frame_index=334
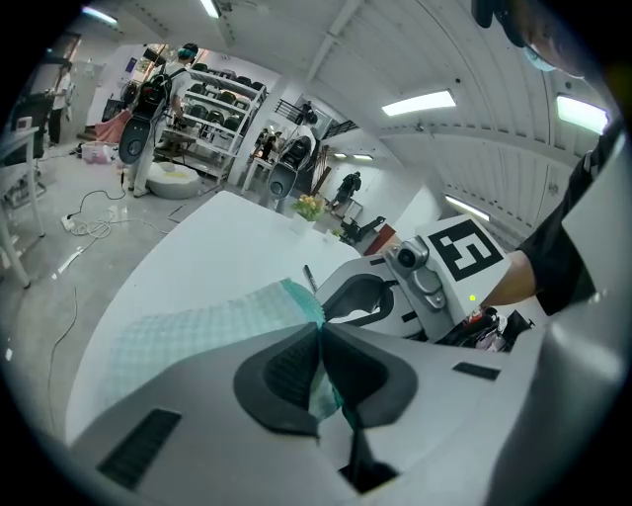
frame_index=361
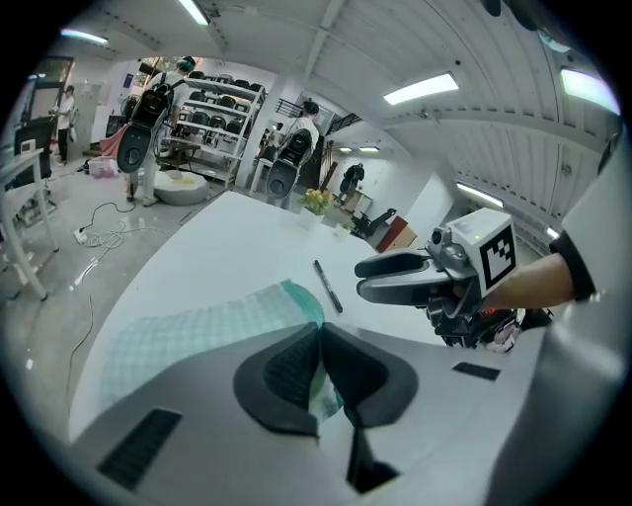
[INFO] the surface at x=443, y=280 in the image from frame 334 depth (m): 0.10
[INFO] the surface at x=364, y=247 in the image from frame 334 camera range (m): 3.63
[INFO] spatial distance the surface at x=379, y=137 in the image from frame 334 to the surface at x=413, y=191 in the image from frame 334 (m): 1.48
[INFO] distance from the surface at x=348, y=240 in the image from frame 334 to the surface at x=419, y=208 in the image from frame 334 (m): 2.00
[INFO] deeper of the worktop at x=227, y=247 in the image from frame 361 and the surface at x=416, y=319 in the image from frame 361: surface at x=416, y=319 in the image from frame 361
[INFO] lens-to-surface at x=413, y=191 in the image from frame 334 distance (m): 3.06
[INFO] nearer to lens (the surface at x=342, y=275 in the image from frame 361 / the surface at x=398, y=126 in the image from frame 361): surface at x=342, y=275 in the image from frame 361
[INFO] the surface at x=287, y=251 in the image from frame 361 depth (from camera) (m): 0.36
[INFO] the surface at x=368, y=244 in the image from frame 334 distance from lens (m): 3.60
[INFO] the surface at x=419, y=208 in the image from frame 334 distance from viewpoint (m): 3.20
